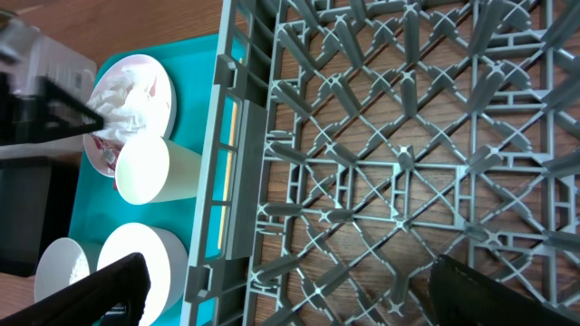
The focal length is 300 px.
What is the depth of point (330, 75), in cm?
32.5
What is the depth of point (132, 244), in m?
0.353
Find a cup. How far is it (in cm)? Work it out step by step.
Location: (158, 167)
Opposite edges: (158, 136), (158, 201)
Size in pixels = 201 − 136 = 65 px
Actual size ≈ 6.7 cm
Depth = focal length × actual size ÷ size in pixels = 300 × 6.7 ÷ 65 = 30.9 cm
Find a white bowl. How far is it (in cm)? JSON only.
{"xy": [161, 128], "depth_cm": 41.6}
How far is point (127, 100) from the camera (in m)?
0.457
